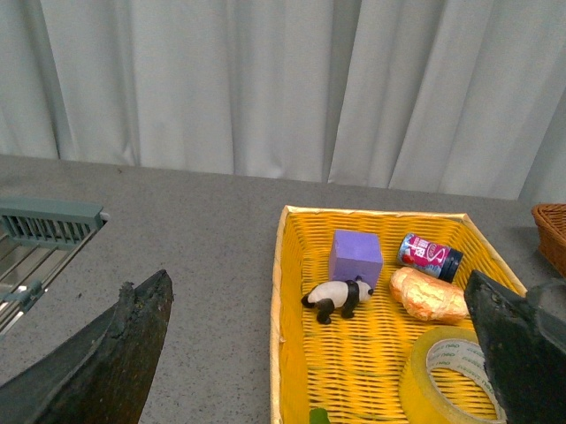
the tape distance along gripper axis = 16.7 cm
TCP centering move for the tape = 16.5 cm to the right, 23.2 cm down
